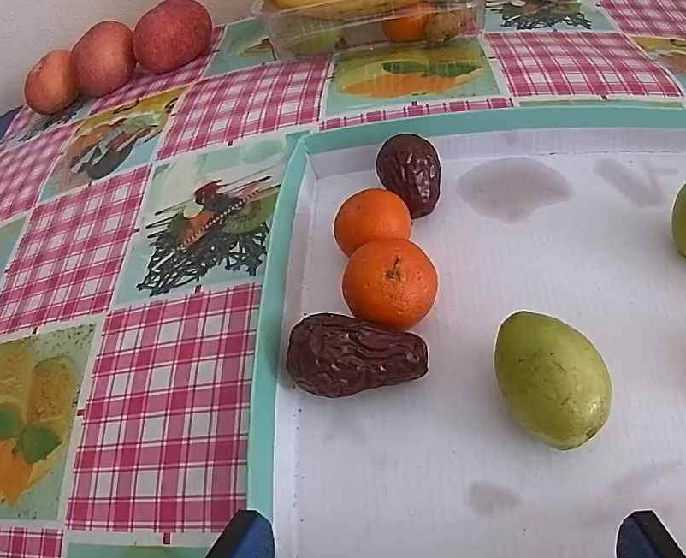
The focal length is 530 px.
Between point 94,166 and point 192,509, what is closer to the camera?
point 192,509

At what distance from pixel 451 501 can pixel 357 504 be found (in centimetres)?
3.6

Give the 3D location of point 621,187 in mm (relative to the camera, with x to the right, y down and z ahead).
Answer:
(147, -55, 254)

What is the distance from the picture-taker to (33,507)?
8.62 inches

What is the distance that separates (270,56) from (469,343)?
0.35 meters

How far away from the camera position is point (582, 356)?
0.16m

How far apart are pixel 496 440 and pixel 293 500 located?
0.272 ft

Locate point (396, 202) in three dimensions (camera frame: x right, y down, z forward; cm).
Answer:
(2.4, -3.5, 23.9)

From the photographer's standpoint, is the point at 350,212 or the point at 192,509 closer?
the point at 192,509

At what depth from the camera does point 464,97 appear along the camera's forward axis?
323 mm

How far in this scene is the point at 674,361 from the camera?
188 millimetres

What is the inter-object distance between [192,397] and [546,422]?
158 mm

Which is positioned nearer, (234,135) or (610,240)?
(610,240)

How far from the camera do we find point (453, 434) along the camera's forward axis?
0.633ft

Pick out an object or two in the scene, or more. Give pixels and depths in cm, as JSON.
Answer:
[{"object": "teal-edged tray", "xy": [274, 339], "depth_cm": 21.7}]

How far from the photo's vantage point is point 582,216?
0.25 metres

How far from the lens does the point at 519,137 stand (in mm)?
278

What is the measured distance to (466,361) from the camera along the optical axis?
8.31 inches
